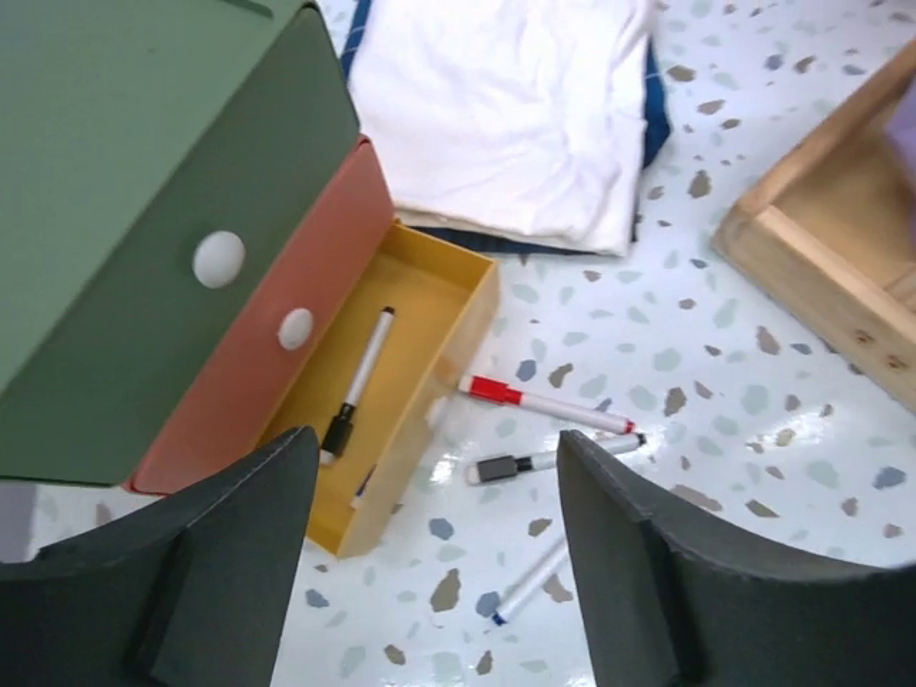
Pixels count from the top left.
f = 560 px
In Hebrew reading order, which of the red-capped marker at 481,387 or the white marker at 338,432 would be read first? The red-capped marker
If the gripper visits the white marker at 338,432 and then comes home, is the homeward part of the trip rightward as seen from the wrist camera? Yes
